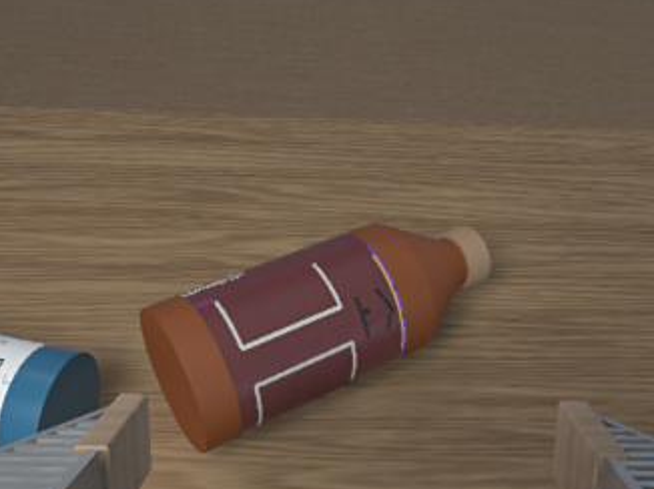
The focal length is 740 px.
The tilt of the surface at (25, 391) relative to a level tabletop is 19°.
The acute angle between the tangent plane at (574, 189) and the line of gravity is 90°.
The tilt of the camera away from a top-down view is 48°.
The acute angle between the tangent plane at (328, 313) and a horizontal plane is 36°.
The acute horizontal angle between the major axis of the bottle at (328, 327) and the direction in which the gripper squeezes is 34°.
